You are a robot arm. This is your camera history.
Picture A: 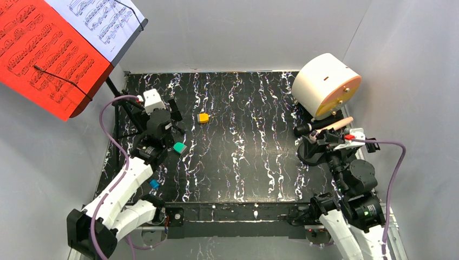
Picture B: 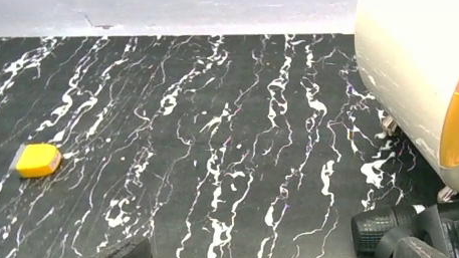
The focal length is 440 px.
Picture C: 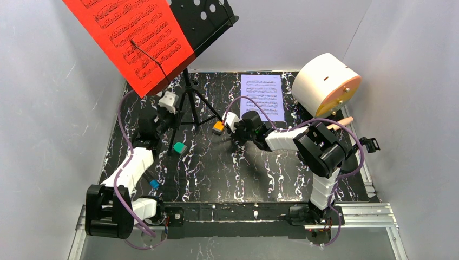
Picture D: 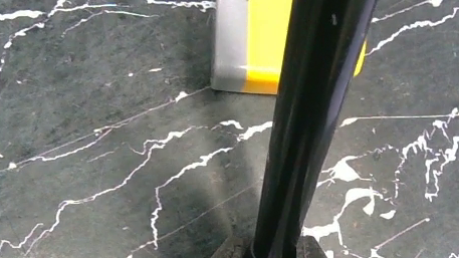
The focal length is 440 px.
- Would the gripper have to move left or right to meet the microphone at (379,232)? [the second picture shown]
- right
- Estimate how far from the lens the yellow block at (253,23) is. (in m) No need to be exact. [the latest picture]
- ~0.14 meters
